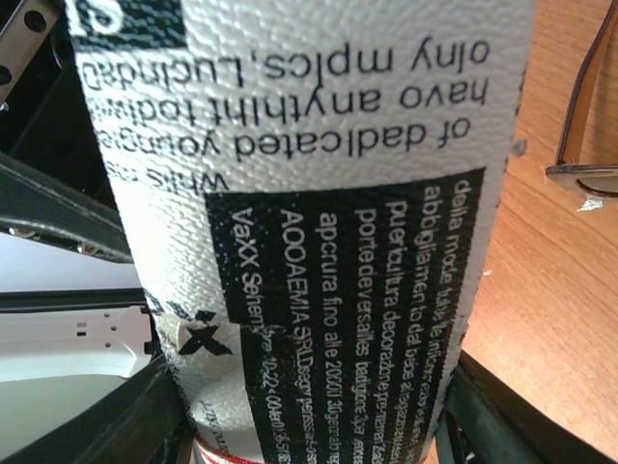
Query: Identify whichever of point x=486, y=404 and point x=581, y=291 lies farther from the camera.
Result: point x=581, y=291
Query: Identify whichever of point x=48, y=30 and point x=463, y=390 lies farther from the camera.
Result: point x=48, y=30
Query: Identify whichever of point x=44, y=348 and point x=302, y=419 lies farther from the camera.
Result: point x=44, y=348
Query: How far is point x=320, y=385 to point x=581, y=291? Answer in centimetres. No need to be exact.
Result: 19 centimetres
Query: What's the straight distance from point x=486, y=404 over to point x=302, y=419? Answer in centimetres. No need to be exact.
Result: 3 centimetres
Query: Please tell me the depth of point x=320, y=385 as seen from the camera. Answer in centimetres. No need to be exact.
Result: 7 centimetres
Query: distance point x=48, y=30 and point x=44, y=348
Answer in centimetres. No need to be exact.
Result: 34 centimetres
